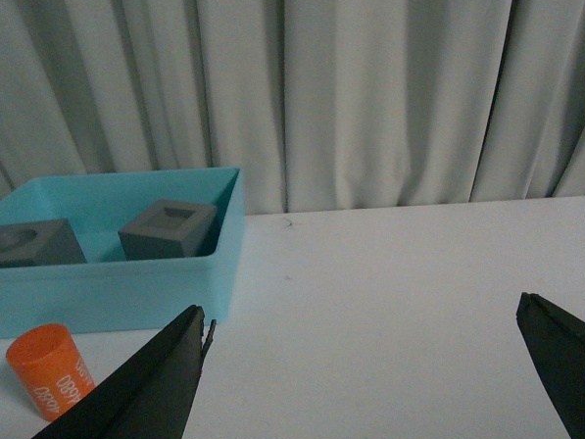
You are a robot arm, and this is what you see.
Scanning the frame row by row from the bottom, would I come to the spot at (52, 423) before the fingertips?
Yes
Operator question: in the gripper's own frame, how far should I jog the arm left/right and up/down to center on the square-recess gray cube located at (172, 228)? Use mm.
189 mm left, 187 mm down
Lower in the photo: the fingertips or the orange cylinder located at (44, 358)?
The orange cylinder located at (44, 358)
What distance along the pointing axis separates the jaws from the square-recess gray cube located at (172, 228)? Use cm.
34.8 cm
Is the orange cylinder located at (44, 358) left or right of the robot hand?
Left
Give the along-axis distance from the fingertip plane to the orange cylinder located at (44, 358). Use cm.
14.8 cm
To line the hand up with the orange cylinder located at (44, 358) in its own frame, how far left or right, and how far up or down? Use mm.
236 mm left, 194 mm down
